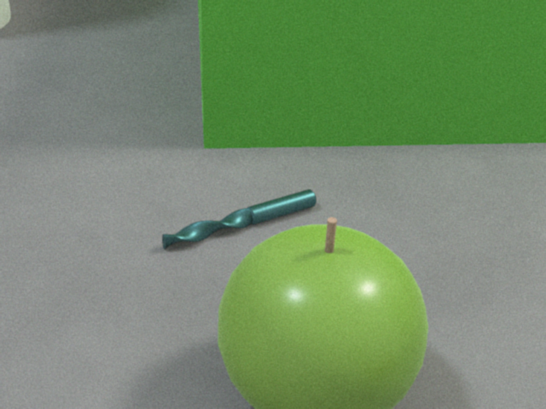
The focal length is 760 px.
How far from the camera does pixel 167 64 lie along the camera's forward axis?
43.2 cm

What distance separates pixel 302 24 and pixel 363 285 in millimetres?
162

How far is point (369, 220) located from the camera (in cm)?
31.2

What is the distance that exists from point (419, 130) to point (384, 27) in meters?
0.057

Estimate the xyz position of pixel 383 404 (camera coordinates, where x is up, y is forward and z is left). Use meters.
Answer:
(-0.053, 0.200, -0.029)

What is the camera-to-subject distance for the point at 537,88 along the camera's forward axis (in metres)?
0.354

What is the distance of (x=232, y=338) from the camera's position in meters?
0.203

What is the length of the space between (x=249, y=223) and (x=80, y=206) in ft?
0.233

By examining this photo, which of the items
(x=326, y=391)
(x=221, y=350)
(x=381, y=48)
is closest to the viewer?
(x=326, y=391)

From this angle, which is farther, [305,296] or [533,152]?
[533,152]

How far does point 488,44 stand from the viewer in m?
0.339

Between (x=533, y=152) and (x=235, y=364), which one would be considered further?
(x=533, y=152)

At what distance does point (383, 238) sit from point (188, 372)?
0.337ft

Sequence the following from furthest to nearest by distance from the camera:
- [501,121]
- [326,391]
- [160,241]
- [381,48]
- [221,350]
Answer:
[501,121] > [381,48] > [160,241] > [221,350] > [326,391]

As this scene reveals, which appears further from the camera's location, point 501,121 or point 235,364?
point 501,121

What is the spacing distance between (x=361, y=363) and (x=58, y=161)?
0.201 m

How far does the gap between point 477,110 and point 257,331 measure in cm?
20.6

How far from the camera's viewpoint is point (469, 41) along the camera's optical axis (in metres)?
0.337

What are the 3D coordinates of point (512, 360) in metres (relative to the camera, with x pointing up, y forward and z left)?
(-0.052, 0.249, -0.079)

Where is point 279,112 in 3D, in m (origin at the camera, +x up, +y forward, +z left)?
(0.043, 0.348, -0.003)

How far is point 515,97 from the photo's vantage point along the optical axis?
1.166 ft

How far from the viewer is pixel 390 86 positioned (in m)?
0.346

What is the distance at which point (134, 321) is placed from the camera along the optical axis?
10.15 inches
